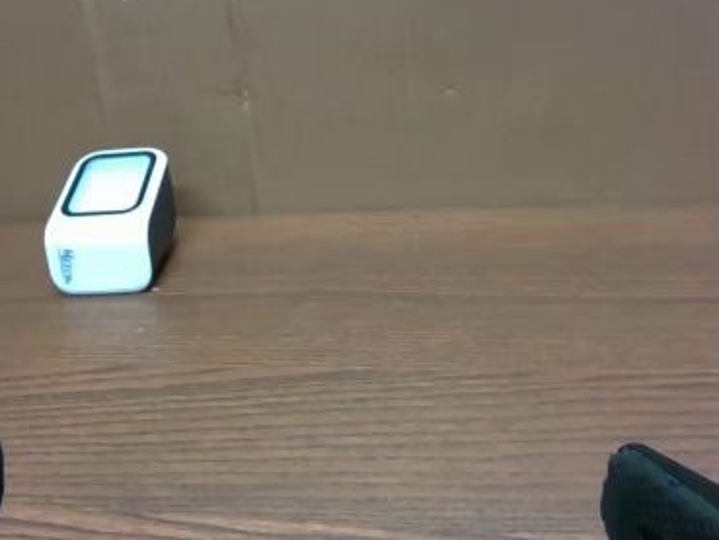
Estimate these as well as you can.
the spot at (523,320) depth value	45 centimetres
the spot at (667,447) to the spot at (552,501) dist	7 centimetres
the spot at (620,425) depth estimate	36 centimetres
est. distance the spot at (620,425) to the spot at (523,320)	11 centimetres
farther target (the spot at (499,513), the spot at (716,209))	the spot at (716,209)
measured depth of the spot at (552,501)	32 centimetres
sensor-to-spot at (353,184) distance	62 centimetres
